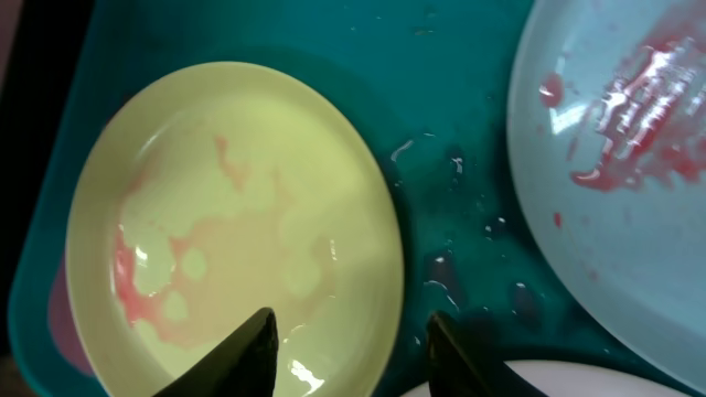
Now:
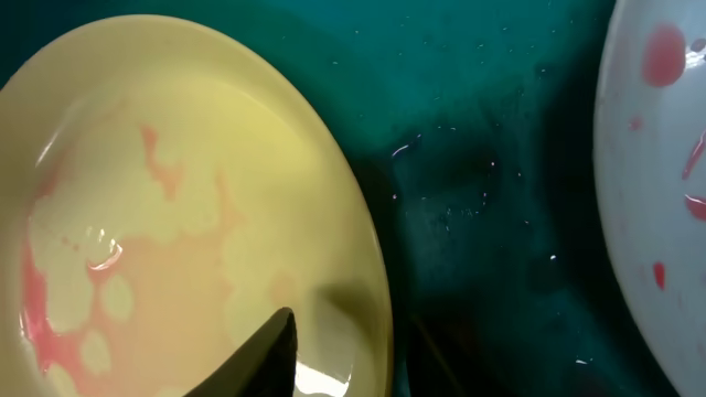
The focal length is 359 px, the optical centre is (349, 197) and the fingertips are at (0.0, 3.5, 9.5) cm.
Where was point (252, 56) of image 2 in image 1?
[307, 89]
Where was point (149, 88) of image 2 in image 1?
[220, 108]
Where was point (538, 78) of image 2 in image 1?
[486, 103]
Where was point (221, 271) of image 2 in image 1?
[278, 242]
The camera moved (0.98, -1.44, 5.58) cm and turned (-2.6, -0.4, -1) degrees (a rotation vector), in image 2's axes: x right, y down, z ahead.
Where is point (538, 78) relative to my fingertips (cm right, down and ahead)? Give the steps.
Match in image 1: (486, 103)
Lens distortion: small
Corrected for the turn = (486, 103) rotated by (2.6, 0.4, 1) degrees = (492, 88)
Parallax in x = 492 - 538 = -46 px
Pixels from centre = 492 - 349 = 143 px
Depth = (focal length × move right - pixels from centre × move ahead) / parallax = (359 × 0.98 - 143 × 5.58) / (-46) = (351.82 - 797.94) / (-46) = -446.12 / (-46) = 9.7 cm
Right of the camera = (x - centre x) × depth / focal length = (538 - 349) × 9.7 / 359 = 5.1 cm
Down from the camera = (y - centre y) × depth / focal length = (78 - 197) × 9.7 / 359 = -3.2 cm
Offset = (right, down, depth) - fingertips = (5.1, -3.2, 9.7) - (0.0, 3.5, 9.5) = (5.1, -6.7, 0.2) cm
Is that point where the fingertips would close? no
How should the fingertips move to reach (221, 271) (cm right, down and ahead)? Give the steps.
Match in image 1: (278, 242)
Lens distortion: small
Corrected for the turn = (278, 242) rotated by (2.6, 0.4, 1) degrees = (280, 224)
Parallax in x = 280 - 221 = 59 px
Pixels from centre = 280 - 349 = -69 px
Depth = (focal length × move right - pixels from centre × move ahead) / parallax = (359 × 0.98 - (-69) × 5.58) / 59 = (351.82 - (-385.02)) / 59 = 736.84 / 59 = 12.5 cm
Right of the camera = (x - centre x) × depth / focal length = (221 - 349) × 12.5 / 359 = -4.5 cm
Down from the camera = (y - centre y) × depth / focal length = (271 - 197) × 12.5 / 359 = 2.6 cm
Offset = (right, down, depth) - fingertips = (-4.5, 2.6, 12.5) - (0.0, 3.5, 9.5) = (-4.5, -0.9, 3.0) cm
Is that point where the fingertips would close? no
